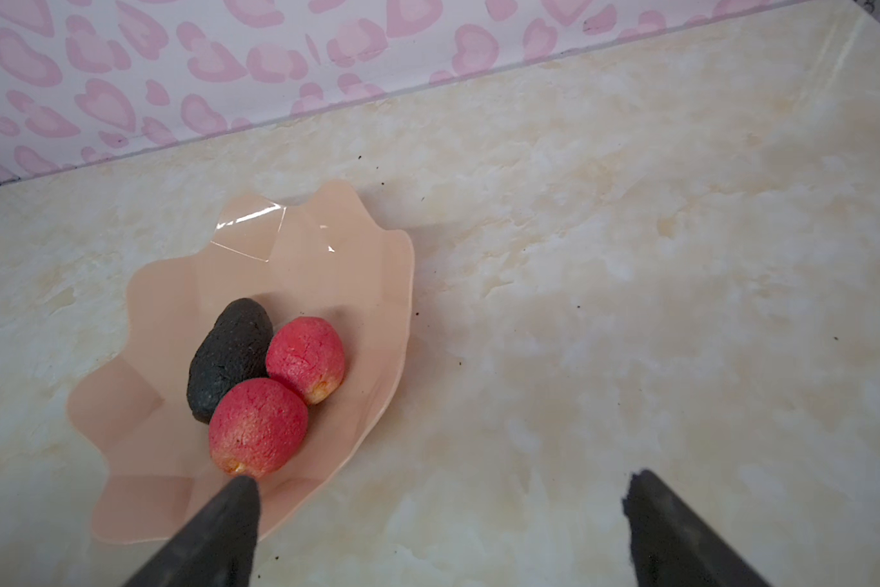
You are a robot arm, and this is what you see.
Should the robot move its gripper left or right to get away from the grape-side avocado at pixel x=229, y=360?
Right
Is the fruit bowl at pixel x=311, y=258 positioned left of the gripper?
Yes
Considering only the vertical axis of the image, is the fruit bowl at pixel x=311, y=258 down or up from the grape-side avocado at pixel x=229, y=360?
Up
